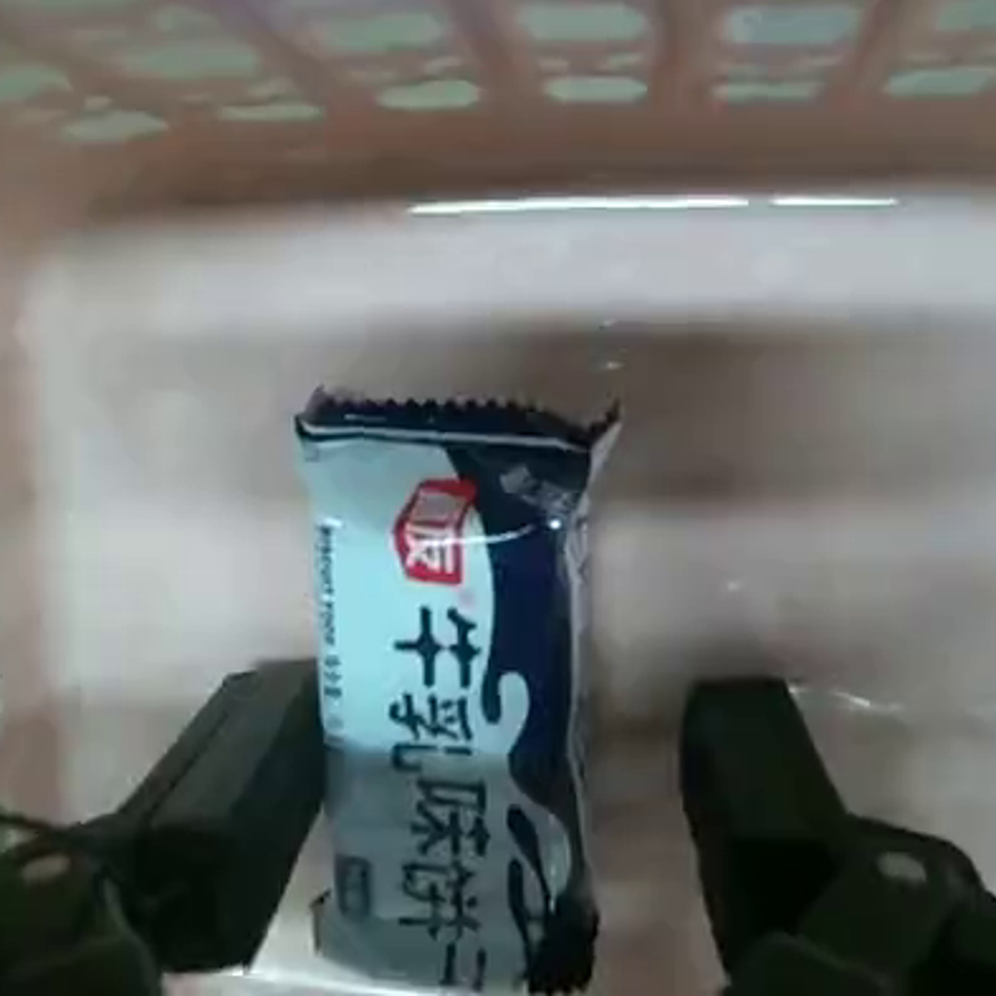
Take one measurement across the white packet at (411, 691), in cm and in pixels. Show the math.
Real size ≈ 3.9 cm
Edge pixels: (319, 688), (579, 698)
Size in pixels = √((579 − 319)² + (698 − 688)²) = 260 px
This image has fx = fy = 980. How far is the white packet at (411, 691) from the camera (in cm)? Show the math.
Distance = focal length × real size ÷ size in pixels = 980 × 3.9 ÷ 260 = 14.7 cm
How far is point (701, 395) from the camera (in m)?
0.154
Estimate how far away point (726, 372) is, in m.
0.153
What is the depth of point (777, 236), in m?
0.150
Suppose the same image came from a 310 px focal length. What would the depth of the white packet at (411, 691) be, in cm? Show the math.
Distance = focal length × real size ÷ size in pixels = 310 × 3.9 ÷ 260 = 4.7 cm
